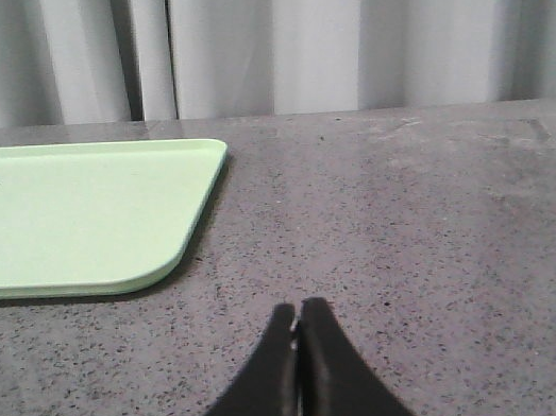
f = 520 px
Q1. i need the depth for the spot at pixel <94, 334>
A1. 27.5 cm

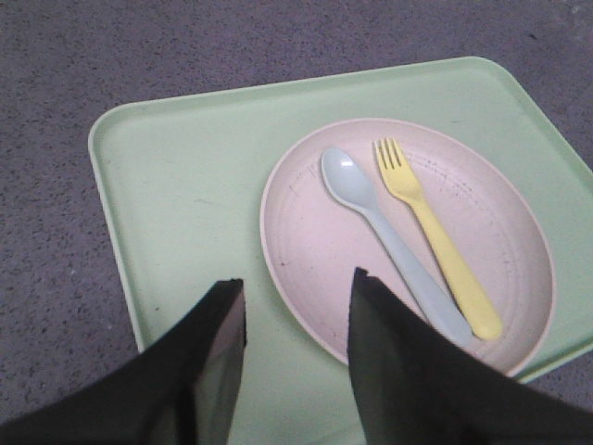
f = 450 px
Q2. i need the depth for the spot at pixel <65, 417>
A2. 6.0 cm

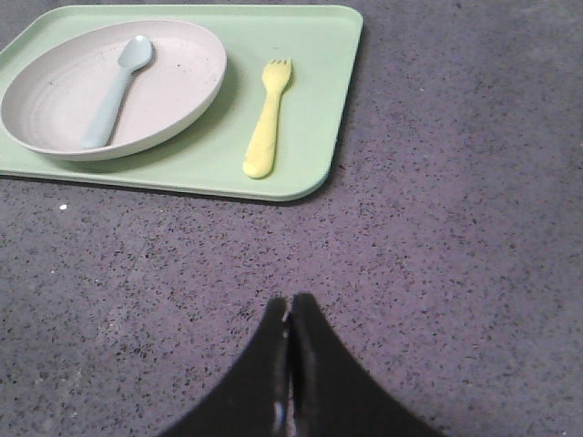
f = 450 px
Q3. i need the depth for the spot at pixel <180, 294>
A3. 28.1 cm

